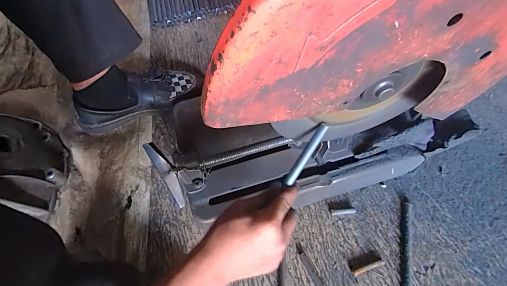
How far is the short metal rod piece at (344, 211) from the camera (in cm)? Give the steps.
Edges: (330, 212), (356, 211)
Actual size ≈ 4.8 cm
Apparent size = √((356 − 330)² + (212 − 211)²) = 26 px
Focal length ≈ 280 px
Depth = focal length × actual size ÷ apparent size = 280 × 4.8 ÷ 26 = 51.7 cm
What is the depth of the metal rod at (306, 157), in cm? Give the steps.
Edges: (325, 124), (287, 185)
Actual size ≈ 8.8 cm
Apparent size = √((325 − 287)² + (185 − 124)²) = 72 px
Depth = focal length × actual size ÷ apparent size = 280 × 8.8 ÷ 72 = 34.2 cm
